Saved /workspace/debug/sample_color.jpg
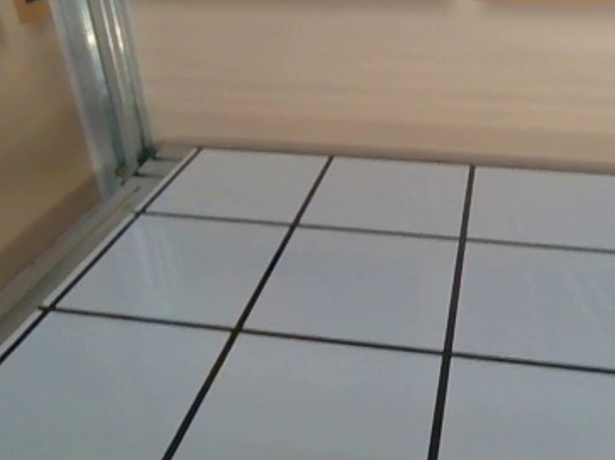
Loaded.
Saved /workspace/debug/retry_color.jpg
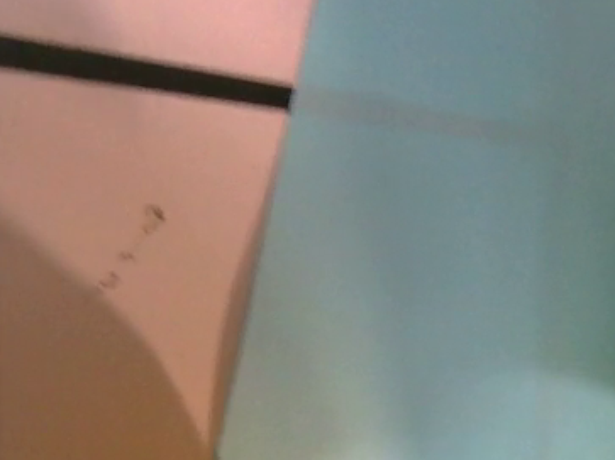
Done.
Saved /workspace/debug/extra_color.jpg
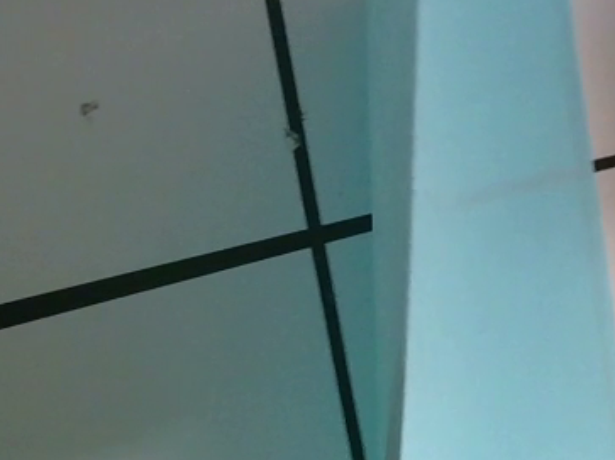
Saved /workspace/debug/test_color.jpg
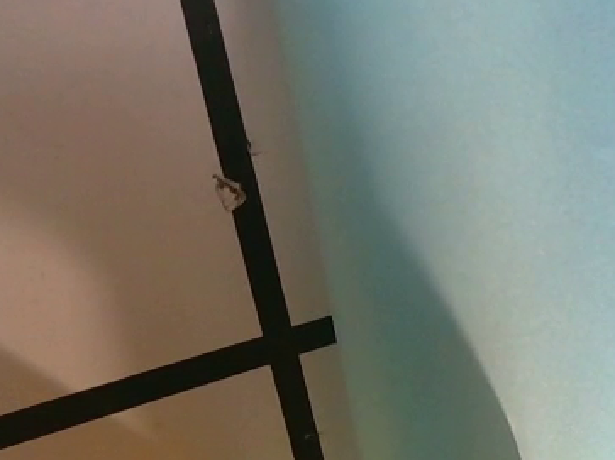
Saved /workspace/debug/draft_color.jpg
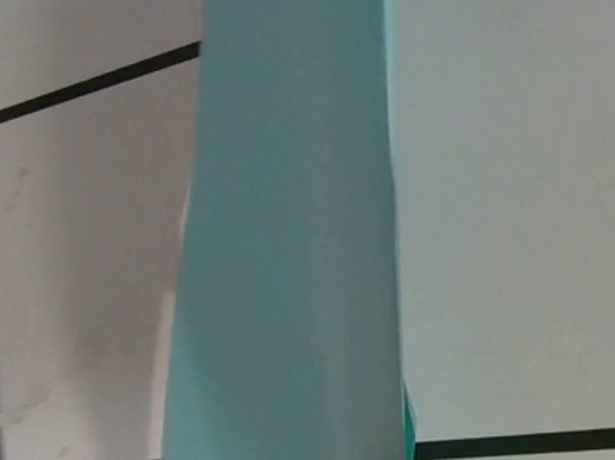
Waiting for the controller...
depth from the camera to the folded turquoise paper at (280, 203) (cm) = 15.2
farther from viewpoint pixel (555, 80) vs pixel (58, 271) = pixel (58, 271)
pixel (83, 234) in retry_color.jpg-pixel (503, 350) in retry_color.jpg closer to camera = pixel (83, 234) in retry_color.jpg
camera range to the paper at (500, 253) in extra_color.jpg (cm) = 17.9
